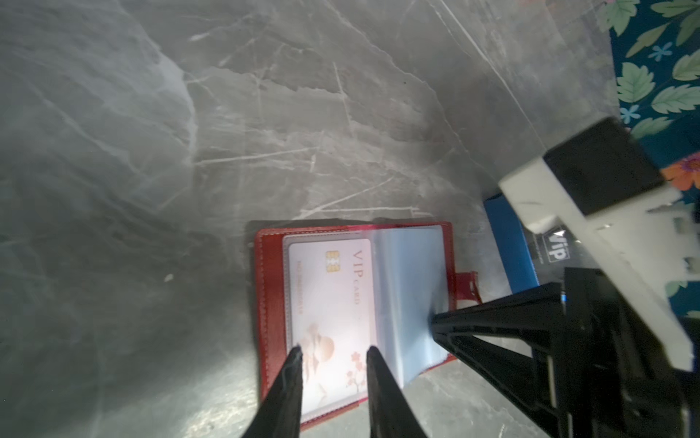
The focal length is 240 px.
The side of the gripper that the blue tray @ (x=509, y=243) is on is the right.
The Euclidean distance from the gripper fingertips to the glossy whitish-pink chip card @ (x=329, y=296) is 5.4 cm.
From the hand's current position, the red stitched leather-look card holder @ (x=270, y=303) is to the left.
The estimated depth of the blue tray @ (x=509, y=243) from the camera is 23.1 cm.
